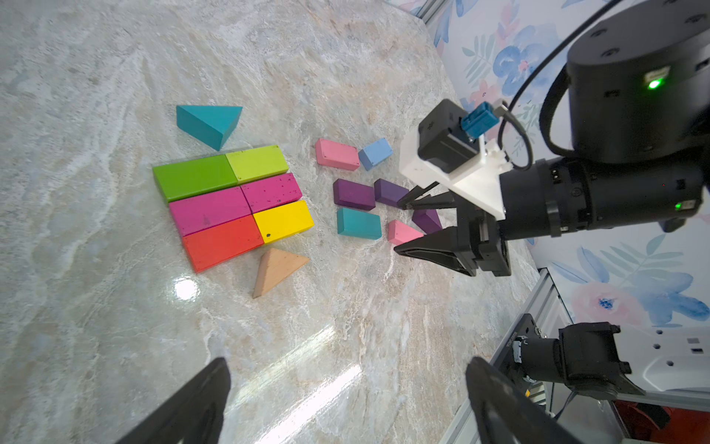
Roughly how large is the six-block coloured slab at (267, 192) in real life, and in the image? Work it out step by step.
True span ≈ 5.7 cm
Endpoints: (246, 199), (297, 184)
Span in the image = √((297 − 246)² + (199 − 184)²) = 53 px
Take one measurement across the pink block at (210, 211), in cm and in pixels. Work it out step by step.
True span ≈ 2.8 cm
Endpoints: (204, 194), (215, 225)
Span in the image = √((215 − 204)² + (225 − 194)²) = 33 px
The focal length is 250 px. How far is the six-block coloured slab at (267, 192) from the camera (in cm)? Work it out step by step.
Distance from the camera = focal length × true span / span in the image = 250 × 5.7 / 53 = 26.9 cm
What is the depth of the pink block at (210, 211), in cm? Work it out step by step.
Distance from the camera = focal length × true span / span in the image = 250 × 2.8 / 33 = 21.2 cm
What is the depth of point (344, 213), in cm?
30.9
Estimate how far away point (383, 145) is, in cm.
39.0
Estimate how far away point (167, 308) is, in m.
0.197
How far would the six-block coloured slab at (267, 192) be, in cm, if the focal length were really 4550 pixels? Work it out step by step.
Distance from the camera = focal length × true span / span in the image = 4550 × 5.7 / 53 = 489.3 cm
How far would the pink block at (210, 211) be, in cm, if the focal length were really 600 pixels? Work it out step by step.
Distance from the camera = focal length × true span / span in the image = 600 × 2.8 / 33 = 50.9 cm
